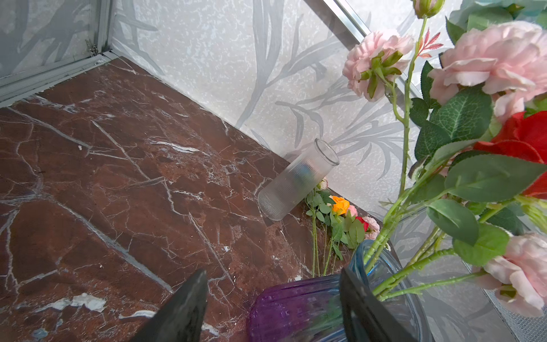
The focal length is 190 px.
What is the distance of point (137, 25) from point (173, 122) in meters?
0.251

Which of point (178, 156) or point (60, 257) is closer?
point (60, 257)

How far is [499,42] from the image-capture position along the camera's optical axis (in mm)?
148

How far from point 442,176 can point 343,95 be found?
1.499 ft

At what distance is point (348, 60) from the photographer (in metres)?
0.234

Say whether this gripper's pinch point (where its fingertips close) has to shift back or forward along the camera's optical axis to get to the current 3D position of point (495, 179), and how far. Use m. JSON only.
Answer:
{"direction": "forward", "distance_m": 0.061}

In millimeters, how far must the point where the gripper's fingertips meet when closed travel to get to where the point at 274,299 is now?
227

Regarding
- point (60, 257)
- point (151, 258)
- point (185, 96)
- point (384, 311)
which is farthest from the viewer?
point (185, 96)

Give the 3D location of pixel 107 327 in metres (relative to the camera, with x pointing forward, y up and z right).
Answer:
(0.215, -0.165, -0.186)

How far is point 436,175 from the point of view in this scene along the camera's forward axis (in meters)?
0.185

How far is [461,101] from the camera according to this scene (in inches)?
6.72

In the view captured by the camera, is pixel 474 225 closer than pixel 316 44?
Yes

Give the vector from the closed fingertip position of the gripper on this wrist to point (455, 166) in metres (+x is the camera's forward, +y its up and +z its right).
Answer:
(0.075, 0.054, 0.163)

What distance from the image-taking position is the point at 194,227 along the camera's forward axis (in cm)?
34.2

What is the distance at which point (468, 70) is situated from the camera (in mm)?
160

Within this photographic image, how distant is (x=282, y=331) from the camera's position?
9.84 inches

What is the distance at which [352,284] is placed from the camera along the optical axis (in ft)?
0.261

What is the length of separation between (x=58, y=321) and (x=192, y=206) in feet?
0.643

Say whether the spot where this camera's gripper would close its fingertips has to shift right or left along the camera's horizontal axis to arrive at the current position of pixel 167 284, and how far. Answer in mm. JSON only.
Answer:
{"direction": "left", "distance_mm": 147}

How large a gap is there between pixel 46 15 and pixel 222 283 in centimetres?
56.4

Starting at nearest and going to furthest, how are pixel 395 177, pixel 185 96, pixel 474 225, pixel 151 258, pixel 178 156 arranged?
pixel 474 225, pixel 151 258, pixel 178 156, pixel 185 96, pixel 395 177

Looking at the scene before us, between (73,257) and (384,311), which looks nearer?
(384,311)

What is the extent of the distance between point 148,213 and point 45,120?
0.669 ft

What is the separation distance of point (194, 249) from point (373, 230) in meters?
0.606

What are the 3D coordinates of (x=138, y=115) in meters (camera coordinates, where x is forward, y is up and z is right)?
(0.409, 0.109, -0.285)

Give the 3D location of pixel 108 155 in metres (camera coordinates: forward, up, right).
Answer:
(0.324, 0.024, -0.278)

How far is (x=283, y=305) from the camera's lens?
0.869ft
